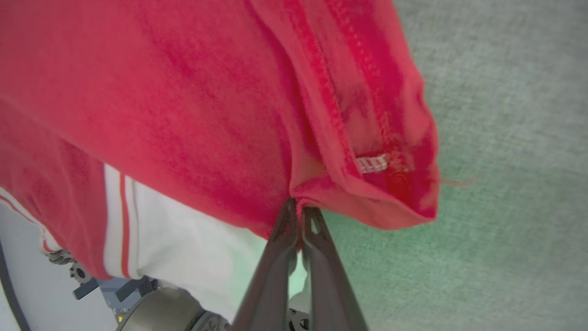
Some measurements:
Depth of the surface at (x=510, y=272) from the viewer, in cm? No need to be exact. ~9 centimeters.
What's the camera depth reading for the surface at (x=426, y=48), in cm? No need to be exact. ~7 centimeters.
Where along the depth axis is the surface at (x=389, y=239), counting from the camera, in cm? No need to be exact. ~10 centimeters.
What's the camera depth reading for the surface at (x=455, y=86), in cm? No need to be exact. ~7 centimeters.
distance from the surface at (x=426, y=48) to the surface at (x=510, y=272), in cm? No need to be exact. ~9 centimeters.
